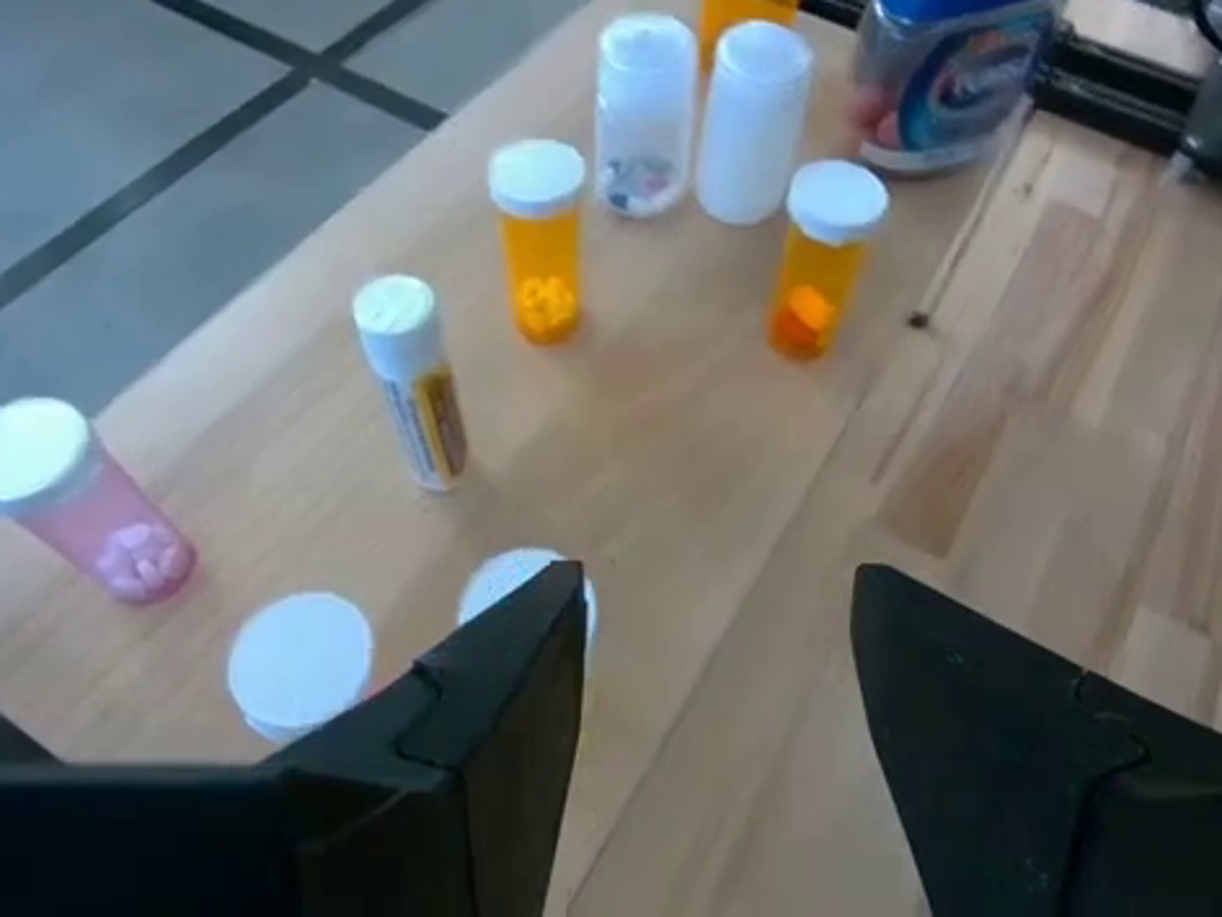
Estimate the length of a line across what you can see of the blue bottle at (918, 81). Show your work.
True size ~ 6.4 cm
Opposite edges: (853, 81), (1029, 81)
Size in the image = 1029 - 853 = 176 px
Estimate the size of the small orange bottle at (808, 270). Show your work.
True size ~ 6.2 cm
Opposite edges: (777, 346), (852, 164)
Size in the image = sqrt((852 - 777)**2 + (346 - 164)**2) = 197 px
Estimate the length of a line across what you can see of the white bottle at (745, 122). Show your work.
True size ~ 3.2 cm
Opposite edges: (707, 115), (801, 132)
Size in the image = sqrt((801 - 707)**2 + (132 - 115)**2) = 96 px
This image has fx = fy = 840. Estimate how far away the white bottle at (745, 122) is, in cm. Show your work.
Depth = focal length * true size / size in the image = 840 * 3.2 / 96 = 28.0 cm
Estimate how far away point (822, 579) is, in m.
0.397
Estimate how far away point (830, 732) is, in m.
0.359
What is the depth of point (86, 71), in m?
1.933
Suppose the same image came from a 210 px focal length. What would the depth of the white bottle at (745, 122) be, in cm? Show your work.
Depth = focal length * true size / size in the image = 210 * 3.2 / 96 = 7.0 cm
